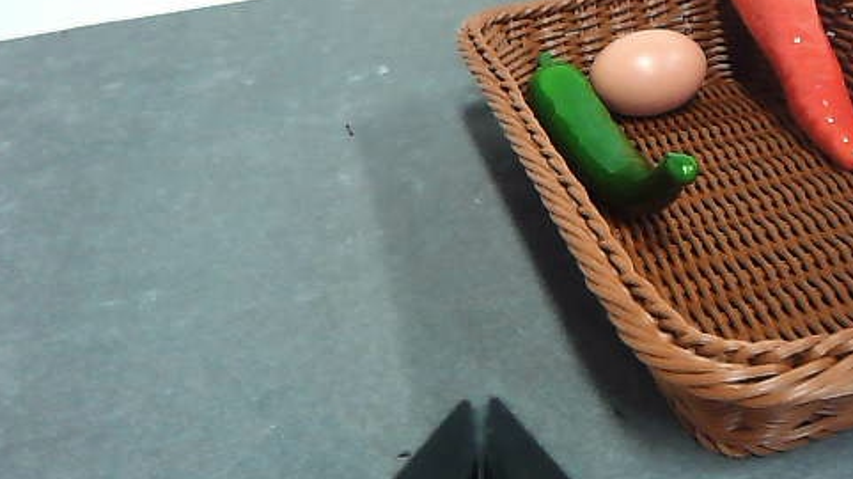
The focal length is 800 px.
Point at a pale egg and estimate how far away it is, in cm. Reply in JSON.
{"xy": [646, 71], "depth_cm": 40.7}
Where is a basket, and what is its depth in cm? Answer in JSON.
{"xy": [823, 369], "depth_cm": 20.0}
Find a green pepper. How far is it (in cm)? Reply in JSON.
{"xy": [602, 141], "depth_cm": 36.0}
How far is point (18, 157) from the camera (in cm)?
50.0
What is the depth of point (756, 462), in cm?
25.8
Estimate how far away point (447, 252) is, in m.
0.370
